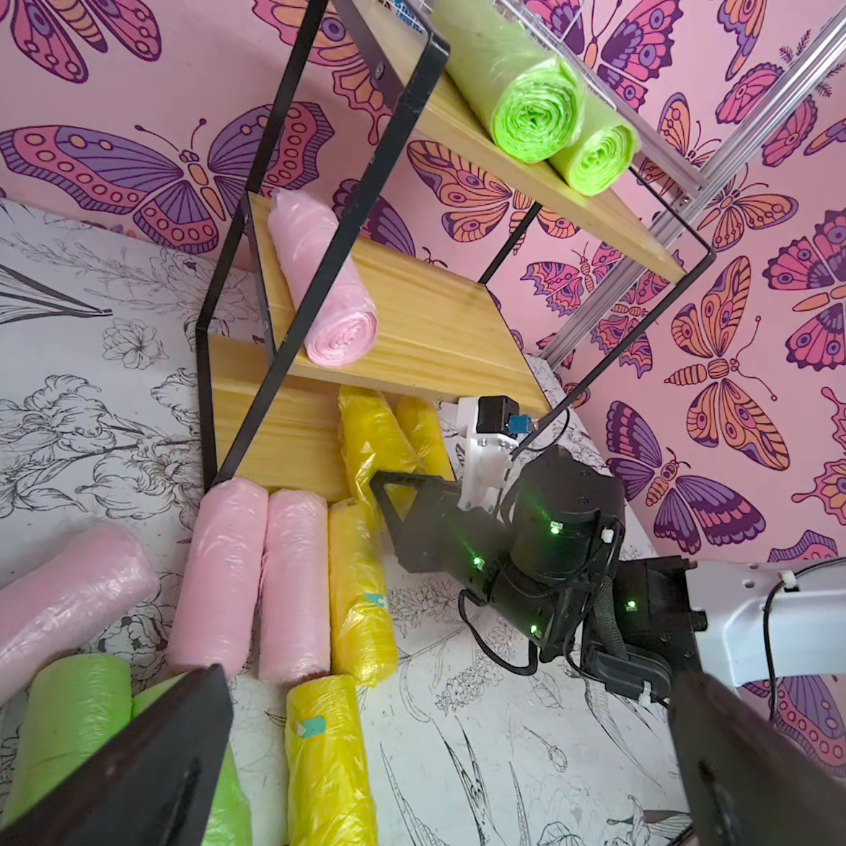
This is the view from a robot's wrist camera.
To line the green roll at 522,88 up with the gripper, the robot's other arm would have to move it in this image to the left.
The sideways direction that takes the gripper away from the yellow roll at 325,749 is right.
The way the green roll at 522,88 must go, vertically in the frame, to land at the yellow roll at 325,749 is down.
